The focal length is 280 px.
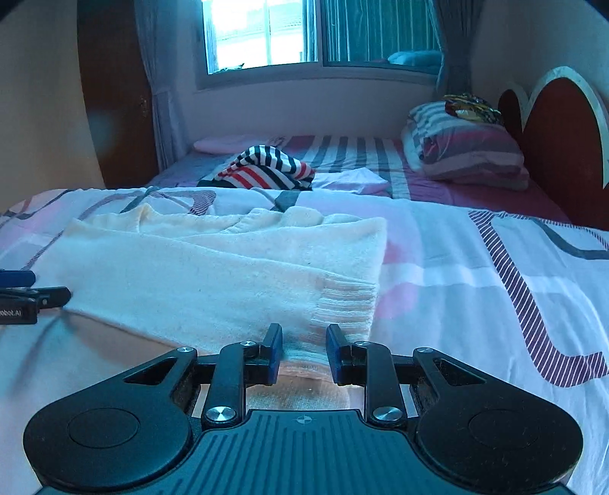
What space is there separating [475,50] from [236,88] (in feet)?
5.057

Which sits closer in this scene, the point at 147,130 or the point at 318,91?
the point at 318,91

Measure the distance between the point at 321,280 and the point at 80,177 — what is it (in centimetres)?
277.7

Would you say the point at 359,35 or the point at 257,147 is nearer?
the point at 257,147

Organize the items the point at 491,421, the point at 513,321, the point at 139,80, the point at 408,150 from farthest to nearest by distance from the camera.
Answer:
1. the point at 139,80
2. the point at 408,150
3. the point at 513,321
4. the point at 491,421

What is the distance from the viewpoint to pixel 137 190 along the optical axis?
16.36 inches

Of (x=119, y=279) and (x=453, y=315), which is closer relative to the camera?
(x=453, y=315)

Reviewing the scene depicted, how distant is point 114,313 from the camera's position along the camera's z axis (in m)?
0.190

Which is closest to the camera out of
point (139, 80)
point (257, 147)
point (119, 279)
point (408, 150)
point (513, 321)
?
point (513, 321)

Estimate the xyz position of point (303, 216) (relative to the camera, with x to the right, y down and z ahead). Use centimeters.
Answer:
(-0.2, -5.0, 28.8)

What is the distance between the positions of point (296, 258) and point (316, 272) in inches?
1.14

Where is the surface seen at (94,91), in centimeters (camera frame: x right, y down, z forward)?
(-180.5, -148.3, 157.1)

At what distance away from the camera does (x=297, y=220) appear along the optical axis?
28.8 centimetres

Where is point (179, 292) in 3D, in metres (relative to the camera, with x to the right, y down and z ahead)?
(-0.099, 0.022, 0.207)

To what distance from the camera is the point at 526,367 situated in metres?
0.142

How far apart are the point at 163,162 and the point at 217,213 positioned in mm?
1845

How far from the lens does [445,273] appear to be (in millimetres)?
221

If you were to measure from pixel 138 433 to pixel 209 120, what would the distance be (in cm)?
205.1

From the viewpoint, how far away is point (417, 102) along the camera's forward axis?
1435 millimetres

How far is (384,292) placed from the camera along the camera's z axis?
0.681 ft

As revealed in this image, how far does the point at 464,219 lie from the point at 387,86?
156.0 centimetres

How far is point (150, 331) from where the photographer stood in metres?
0.165

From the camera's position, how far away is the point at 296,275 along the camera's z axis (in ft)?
0.688
